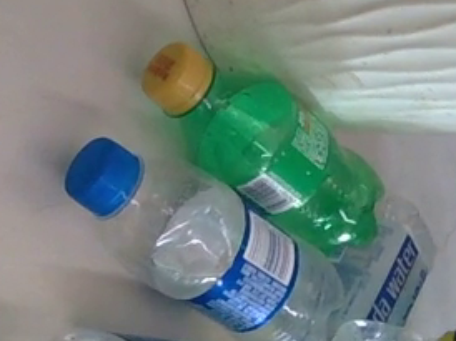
Teleop here, how wide is the yellow cap seen at (178, 77) so I can set the jaws in mm? A rough figure will do. Number only. 29
How far back from the lens is the bottle seen at (252, 135) in mm? A rough figure will do. Number only. 306
Need depth of the yellow cap seen at (178, 77) from the camera. Answer in mm. A rough figure will do. Number only. 290
